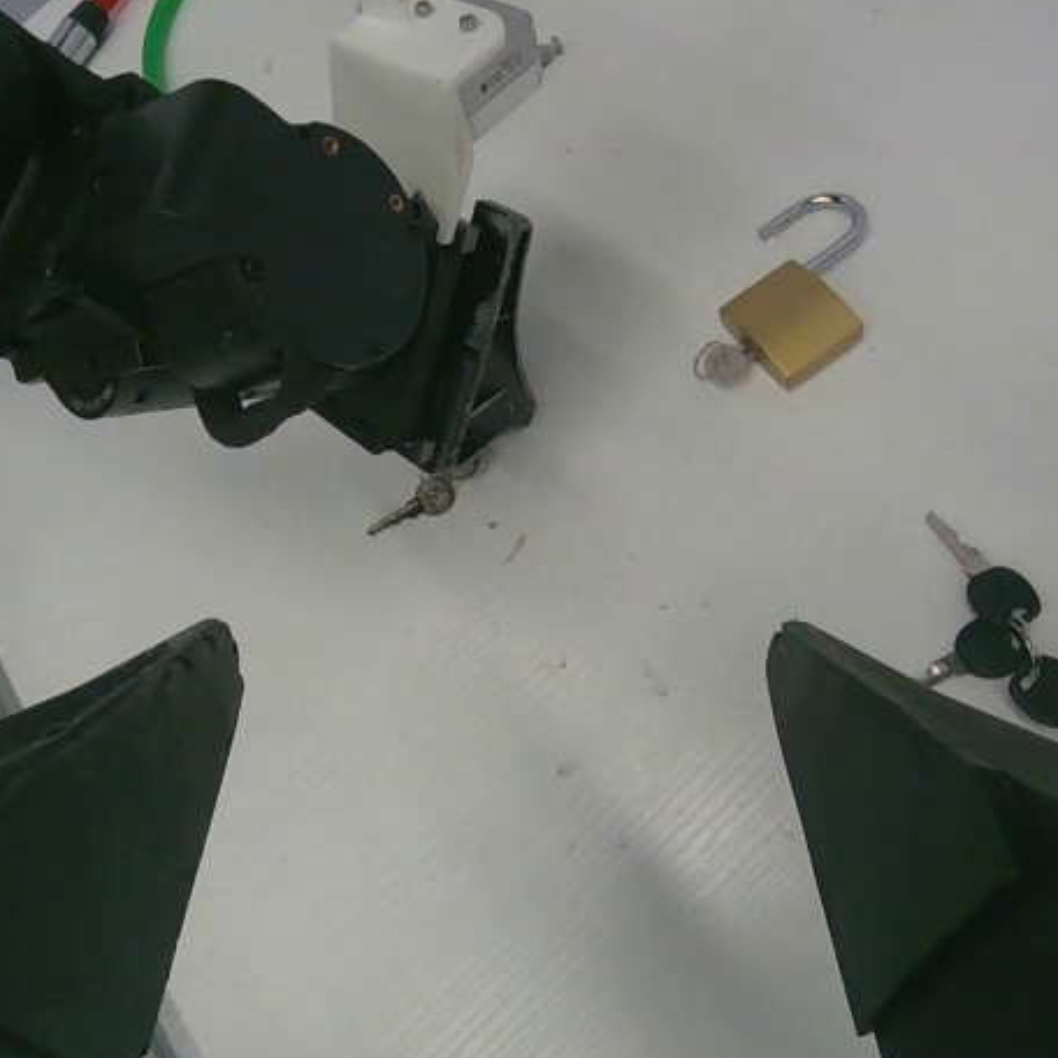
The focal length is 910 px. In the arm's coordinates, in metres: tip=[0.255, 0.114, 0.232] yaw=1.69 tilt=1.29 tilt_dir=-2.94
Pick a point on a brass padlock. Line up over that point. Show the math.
Brass padlock: pixel (792, 325)
Where the gripper would land: (676, 793)
Gap right in the picture ≈ 0.065 m
Gap up in the picture ≈ 0.186 m
Picture right, in the arm's axes = (cos(yaw), sin(yaw)) = (cos(1.69), sin(1.69)) = (-0.119, 0.993)
Picture up, in the arm's axes = (-sin(yaw), cos(yaw)) = (-0.993, -0.119)
Move = gap right · picture right + gap up · picture up = 0.065 · (-0.119, 0.993) + 0.186 · (-0.993, -0.119) = (-0.192, 0.042) m
Goal = tip + move = (0.255, 0.114) + (-0.192, 0.042) = (0.063, 0.156) m
Distance to move = √((-0.192)² + 0.042²) = 0.197 m
Lined up already (within 0.02 m)? 0.197 ≥ 0.02, so no
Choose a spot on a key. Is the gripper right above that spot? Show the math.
Key: pixel (1003, 597)
Where the gripper would land: (676, 793)
Gap right in the picture ≈ 0.124 m
Gap up in the picture ≈ 0.062 m
Picture right, in the arm's axes = (cos(yaw), sin(yaw)) = (cos(1.69), sin(1.69)) = (-0.119, 0.993)
Picture up, in the arm's axes = (-sin(yaw), cos(yaw)) = (-0.993, -0.119)
Move = gap right · picture right + gap up · picture up = 0.124 · (-0.119, 0.993) + 0.062 · (-0.993, -0.119) = (-0.076, 0.116) m
Goal = tip + move = (0.255, 0.114) + (-0.076, 0.116) = (0.179, 0.230) m
Distance to move = √((-0.076)² + 0.116²) = 0.139 m
Lined up (within 0.02 m)? 0.139 ≥ 0.02, so no
